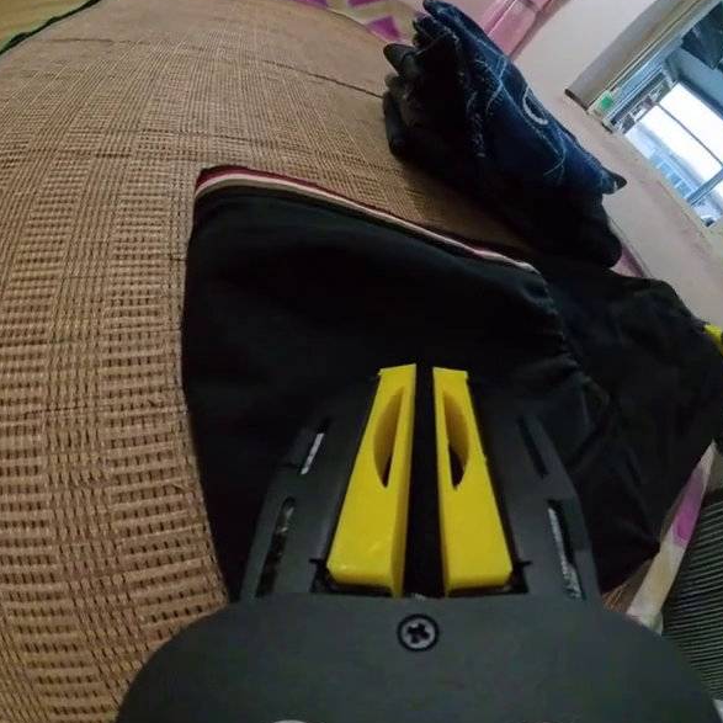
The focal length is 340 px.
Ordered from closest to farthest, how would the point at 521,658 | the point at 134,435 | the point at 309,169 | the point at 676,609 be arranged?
the point at 521,658 < the point at 134,435 < the point at 309,169 < the point at 676,609

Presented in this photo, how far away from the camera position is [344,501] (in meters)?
0.078

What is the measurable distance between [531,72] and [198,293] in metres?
1.957

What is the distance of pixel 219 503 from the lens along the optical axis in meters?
0.138

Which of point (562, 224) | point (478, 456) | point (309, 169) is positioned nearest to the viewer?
point (478, 456)

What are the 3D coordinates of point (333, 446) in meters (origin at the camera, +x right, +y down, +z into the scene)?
(-0.008, 0.022, 0.092)

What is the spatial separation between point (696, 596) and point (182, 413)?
4.960ft

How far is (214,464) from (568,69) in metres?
1.929

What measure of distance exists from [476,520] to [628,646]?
0.041m

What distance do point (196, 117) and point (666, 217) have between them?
1.406 metres

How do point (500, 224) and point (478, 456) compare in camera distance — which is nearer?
point (478, 456)

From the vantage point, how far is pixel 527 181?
0.361 meters

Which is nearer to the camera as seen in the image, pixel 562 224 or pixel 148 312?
pixel 148 312

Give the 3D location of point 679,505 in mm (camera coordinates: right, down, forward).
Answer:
(435, 209, 323)

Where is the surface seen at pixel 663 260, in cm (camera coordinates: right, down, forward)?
(104.7, -37.2, 88.6)

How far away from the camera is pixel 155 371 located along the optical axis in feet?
0.544

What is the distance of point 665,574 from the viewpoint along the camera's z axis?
9.95 inches

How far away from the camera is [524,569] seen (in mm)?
56

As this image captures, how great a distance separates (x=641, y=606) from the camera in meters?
0.215

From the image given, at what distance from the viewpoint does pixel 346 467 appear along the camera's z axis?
0.085 meters

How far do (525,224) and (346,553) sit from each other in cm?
48.2

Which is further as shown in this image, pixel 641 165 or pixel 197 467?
pixel 641 165

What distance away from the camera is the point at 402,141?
39.8 cm
